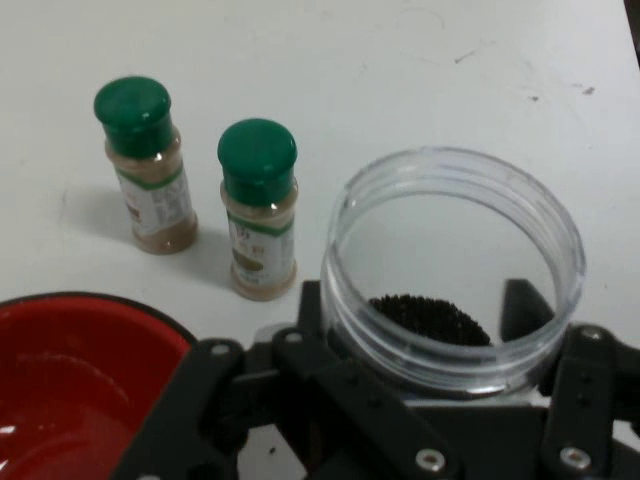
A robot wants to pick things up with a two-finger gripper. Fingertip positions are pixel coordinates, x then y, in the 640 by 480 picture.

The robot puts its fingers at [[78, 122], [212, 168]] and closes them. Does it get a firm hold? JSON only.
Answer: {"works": true}

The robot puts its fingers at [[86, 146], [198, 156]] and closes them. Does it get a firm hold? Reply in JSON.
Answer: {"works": true}

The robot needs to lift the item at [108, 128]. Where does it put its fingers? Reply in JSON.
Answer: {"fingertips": [[84, 157], [201, 134]]}

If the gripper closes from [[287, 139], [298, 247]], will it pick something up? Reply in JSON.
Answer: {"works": true}

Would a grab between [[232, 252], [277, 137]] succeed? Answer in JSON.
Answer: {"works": true}

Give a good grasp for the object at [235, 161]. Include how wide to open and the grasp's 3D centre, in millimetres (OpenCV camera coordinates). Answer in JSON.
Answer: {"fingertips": [[197, 194], [319, 186]], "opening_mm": 60, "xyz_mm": [-30, -24, 297]}

